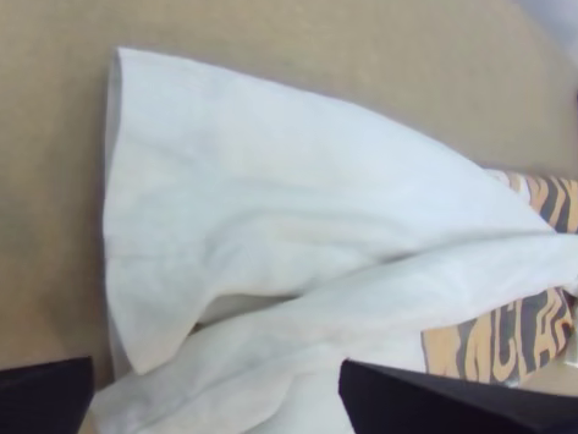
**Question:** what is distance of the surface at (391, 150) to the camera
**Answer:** around 197mm

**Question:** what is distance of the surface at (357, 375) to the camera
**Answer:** around 97mm

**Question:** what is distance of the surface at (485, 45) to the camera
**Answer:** around 337mm

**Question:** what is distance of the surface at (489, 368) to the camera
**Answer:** around 255mm

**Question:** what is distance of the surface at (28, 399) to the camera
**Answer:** around 63mm

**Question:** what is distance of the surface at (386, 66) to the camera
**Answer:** around 239mm

